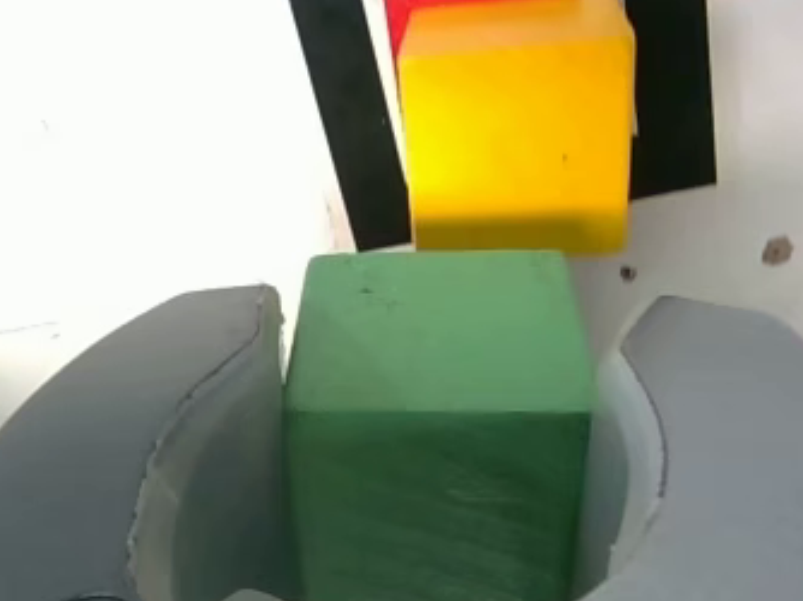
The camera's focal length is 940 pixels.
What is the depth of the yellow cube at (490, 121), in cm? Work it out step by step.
Real span ≈ 3.9 cm
Opposite edges: (405, 121), (631, 121)
Apparent span = 631 - 405 = 226 px
Distance from the camera = focal length × real span / apparent span = 940 × 3.9 / 226 = 16.2 cm
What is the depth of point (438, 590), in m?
0.119
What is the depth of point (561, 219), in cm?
17.2
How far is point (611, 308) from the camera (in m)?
0.269
